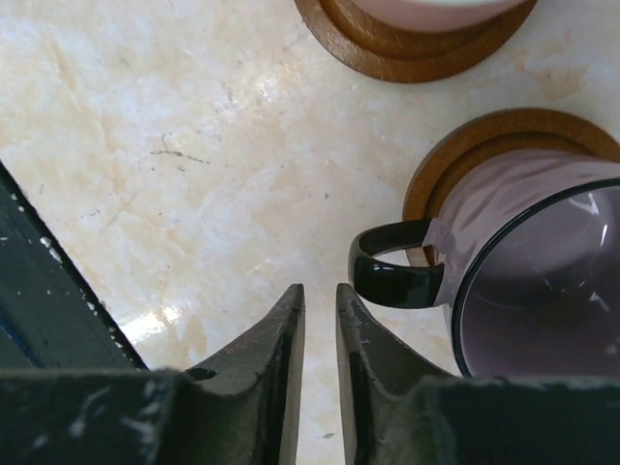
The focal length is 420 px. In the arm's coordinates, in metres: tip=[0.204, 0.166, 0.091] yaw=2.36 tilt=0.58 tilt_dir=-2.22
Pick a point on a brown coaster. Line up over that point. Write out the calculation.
Brown coaster: pixel (398, 55)
Spot straight below the gripper: (335, 231)
Error right in the image ~ 0.028 m
Error up in the image ~ 0.085 m
Image right, in the arm's axes = (cos(yaw), sin(yaw)) = (cos(2.36), sin(2.36)) = (-0.710, 0.704)
Image up, in the arm's axes = (-sin(yaw), cos(yaw)) = (-0.704, -0.710)
Move = error right * image right + error up * image up = 0.028 * (-0.710, 0.704) + 0.085 * (-0.704, -0.710) = (-0.080, -0.041) m
Target = tip + move = (0.204, 0.166) + (-0.080, -0.041) = (0.124, 0.125) m
Distance to move = sqrt((-0.080)**2 + (-0.041)**2) = 0.090 m
Lined up before moving (within 0.02 m)? 0.090 >= 0.02, so no
